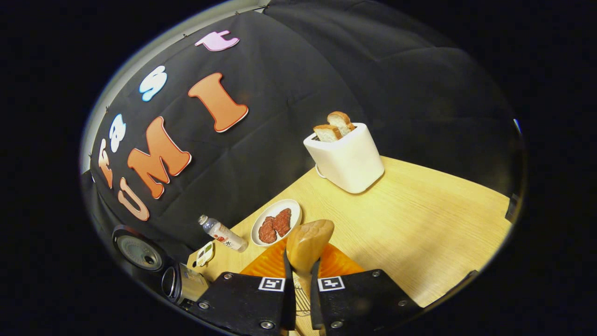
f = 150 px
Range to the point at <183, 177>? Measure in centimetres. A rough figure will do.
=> 50
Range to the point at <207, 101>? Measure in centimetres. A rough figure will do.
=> 46
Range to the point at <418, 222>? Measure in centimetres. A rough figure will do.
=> 18
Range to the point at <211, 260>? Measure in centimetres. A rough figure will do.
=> 45
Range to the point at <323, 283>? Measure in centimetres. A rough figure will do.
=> 6
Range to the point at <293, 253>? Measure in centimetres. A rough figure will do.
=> 9
